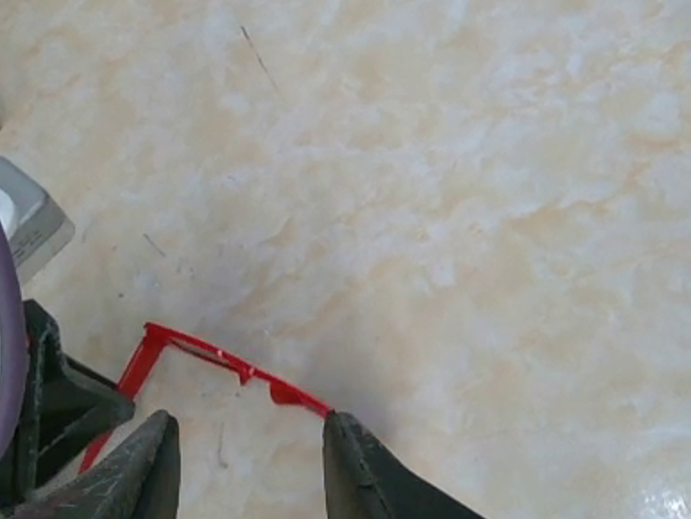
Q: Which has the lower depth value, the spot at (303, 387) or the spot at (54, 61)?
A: The spot at (303, 387), I think.
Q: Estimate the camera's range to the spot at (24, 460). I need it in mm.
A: Around 286 mm.
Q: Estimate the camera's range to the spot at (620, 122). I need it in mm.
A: 400 mm, roughly.
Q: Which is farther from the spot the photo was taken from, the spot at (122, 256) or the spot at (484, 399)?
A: The spot at (122, 256) lies farther out.
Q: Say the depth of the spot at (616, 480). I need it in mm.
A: Roughly 330 mm.
